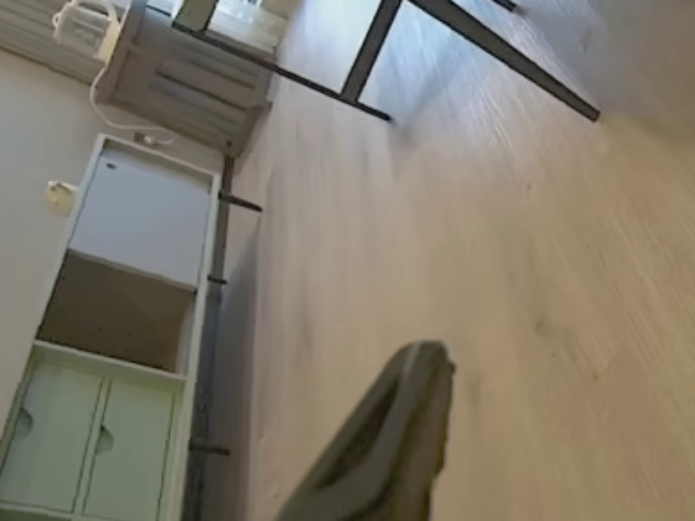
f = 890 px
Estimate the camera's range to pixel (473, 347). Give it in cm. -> 125.2 centimetres
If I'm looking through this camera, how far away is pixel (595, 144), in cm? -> 107.4 centimetres
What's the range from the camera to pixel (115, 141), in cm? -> 300.6 centimetres
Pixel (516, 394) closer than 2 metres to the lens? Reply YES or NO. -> YES
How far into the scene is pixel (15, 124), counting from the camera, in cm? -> 367.5 centimetres
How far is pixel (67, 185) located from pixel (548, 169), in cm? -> 242.4 centimetres
